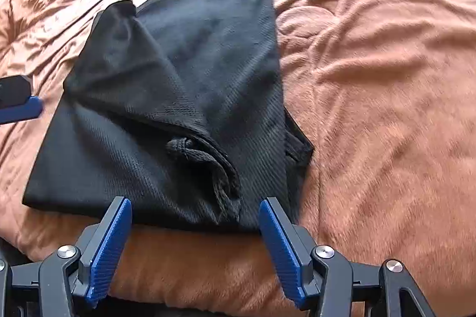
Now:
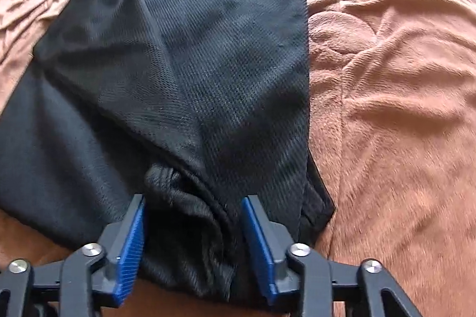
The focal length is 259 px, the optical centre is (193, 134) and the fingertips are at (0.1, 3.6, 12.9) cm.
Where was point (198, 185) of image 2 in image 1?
[205, 143]
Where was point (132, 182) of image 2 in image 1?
[159, 157]
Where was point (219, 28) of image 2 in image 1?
[209, 41]
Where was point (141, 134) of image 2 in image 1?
[161, 121]
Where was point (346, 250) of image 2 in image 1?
[333, 181]
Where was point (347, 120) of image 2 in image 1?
[316, 85]
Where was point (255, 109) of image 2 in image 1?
[241, 90]
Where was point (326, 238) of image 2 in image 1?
[314, 174]
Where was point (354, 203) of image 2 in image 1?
[332, 143]
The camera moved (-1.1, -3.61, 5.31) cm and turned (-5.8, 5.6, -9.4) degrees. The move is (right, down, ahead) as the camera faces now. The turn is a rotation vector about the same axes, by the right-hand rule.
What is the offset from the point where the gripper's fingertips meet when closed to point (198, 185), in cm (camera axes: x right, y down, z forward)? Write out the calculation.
Same point in image 1: (205, 143)
Lens distortion: small
Without the rotation = (205, 143) rotated by (5.8, -5.6, 9.4) degrees = (180, 117)
Parallax in y = 117 − 185 = -68 px
Pixels from centre = 117 − 134 = -17 px
Depth = (focal length × move down − pixels from centre × move ahead) / parallax = (259 × (-3.61) − (-17) × 5.31) / (-68) = (-934.99 − (-90.27)) / (-68) = -844.72 / (-68) = 12.4 cm
Right of the camera = (x − centre x) × depth / focal length = (198 − 193) × 12.4 / 259 = 0.2 cm
Down from the camera = (y − centre y) × depth / focal length = (185 − 134) × 12.4 / 259 = 2.4 cm
Offset = (right, down, depth) − fingertips = (0.2, 2.4, 12.4) − (0.1, 3.6, 12.9) = (0.1, -1.2, -0.5) cm
Would the fingertips close on that exact spot? maybe
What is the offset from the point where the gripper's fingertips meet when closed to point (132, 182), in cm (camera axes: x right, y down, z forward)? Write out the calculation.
Same point in image 1: (159, 157)
Lens distortion: small
Without the rotation = (159, 157) rotated by (5.8, -5.6, 9.4) degrees = (132, 123)
Parallax in y = 123 − 182 = -59 px
Pixels from centre = 123 − 134 = -11 px
Depth = (focal length × move down − pixels from centre × move ahead) / parallax = (259 × (-3.61) − (-11) × 5.31) / (-59) = (-934.99 − (-58.41)) / (-59) = -876.58 / (-59) = 14.9 cm
Right of the camera = (x − centre x) × depth / focal length = (132 − 193) × 14.9 / 259 = -3.5 cm
Down from the camera = (y − centre y) × depth / focal length = (182 − 134) × 14.9 / 259 = 2.8 cm
Offset = (right, down, depth) − fingertips = (-3.5, 2.8, 14.9) − (0.1, 3.6, 12.9) = (-3.6, -0.8, 2.0) cm
Would the fingertips close on that exact spot? no
